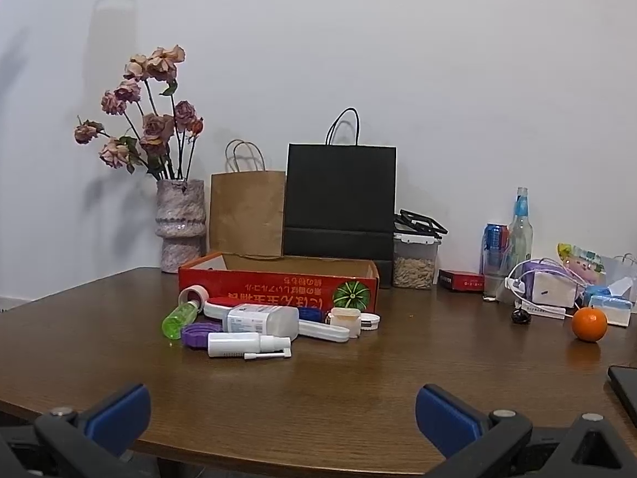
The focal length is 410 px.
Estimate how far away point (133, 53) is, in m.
1.043
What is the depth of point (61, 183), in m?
1.172
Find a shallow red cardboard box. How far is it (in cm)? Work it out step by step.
Position in the image: (309, 282)
Edge pixels: (178, 277), (377, 287)
Size in pixels = sqrt((377 - 178)^2 + (287 - 277)^2) = 199 px
Physical size ≈ 32.6 cm
Depth = focal length * physical size / size in pixels = 410 * 32.6 / 199 = 67.2 cm
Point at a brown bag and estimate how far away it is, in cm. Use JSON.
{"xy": [245, 200], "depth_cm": 100.8}
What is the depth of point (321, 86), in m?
0.972
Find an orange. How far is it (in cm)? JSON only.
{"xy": [590, 321], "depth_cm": 52.5}
